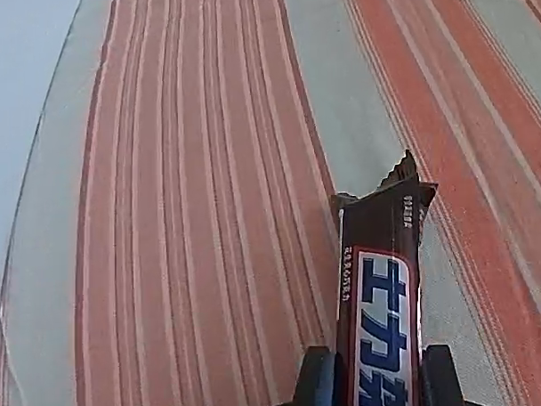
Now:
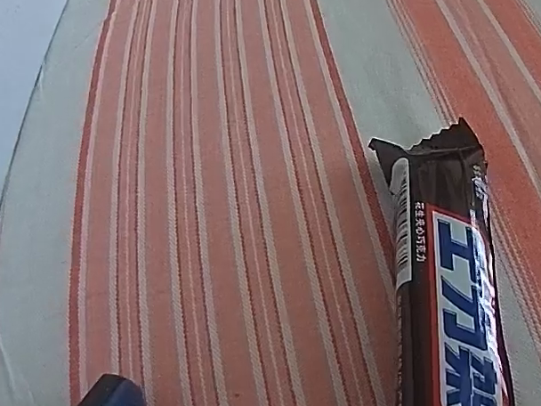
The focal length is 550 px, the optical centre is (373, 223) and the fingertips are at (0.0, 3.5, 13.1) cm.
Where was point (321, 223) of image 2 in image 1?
[297, 262]
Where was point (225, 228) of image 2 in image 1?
[211, 269]
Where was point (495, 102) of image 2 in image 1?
[459, 137]
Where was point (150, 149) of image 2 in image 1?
[142, 195]
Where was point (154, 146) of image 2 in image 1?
[146, 193]
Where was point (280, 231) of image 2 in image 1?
[260, 271]
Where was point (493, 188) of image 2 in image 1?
[455, 219]
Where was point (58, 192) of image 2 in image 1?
[60, 236]
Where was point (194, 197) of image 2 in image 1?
[182, 240]
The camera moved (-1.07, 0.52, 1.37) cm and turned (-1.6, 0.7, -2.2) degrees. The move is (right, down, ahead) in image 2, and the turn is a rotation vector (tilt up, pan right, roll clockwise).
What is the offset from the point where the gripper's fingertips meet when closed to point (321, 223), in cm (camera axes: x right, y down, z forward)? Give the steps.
In image 1: (297, 262)
Lens distortion: small
With the camera's turn undone = (297, 262) rotated by (1.6, -0.7, 2.2) degrees = (289, 244)
Shift in x = 289 - 321 = -32 px
Pixels from centre = 289 - 373 = -84 px
Depth = (focal length × move right - pixels from centre × move ahead) / shift = (550 × (-1.07) - (-84) × 1.37) / (-32) = (-588.5 - (-115.08)) / (-32) = -473.42 / (-32) = 14.8 cm
Right of the camera = (x - centre x) × depth / focal length = (321 - 373) × 14.8 / 550 = -1.4 cm
Down from the camera = (y - centre y) × depth / focal length = (223 - 223) × 14.8 / 550 = 0.0 cm
From the fingertips = (right, down, depth) - fingertips = (-1.4, 0.0, 14.8) - (0.0, 3.5, 13.1) = (-1.4, -3.5, 1.7) cm
Between the fingers? no
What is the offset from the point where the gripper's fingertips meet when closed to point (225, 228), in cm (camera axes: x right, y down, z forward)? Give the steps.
In image 1: (211, 269)
Lens distortion: too large to triangulate
Estimated depth ≈ 13.7 cm
Right of the camera = (x - centre x) × depth / focal length = (225 - 373) × 13.7 / 550 = -3.7 cm
Down from the camera = (y - centre y) × depth / focal length = (228 - 223) × 13.7 / 550 = 0.1 cm
From the fingertips = (right, down, depth) - fingertips = (-3.7, 0.1, 13.7) - (0.0, 3.5, 13.1) = (-3.7, -3.4, 0.6) cm
Between the fingers? no
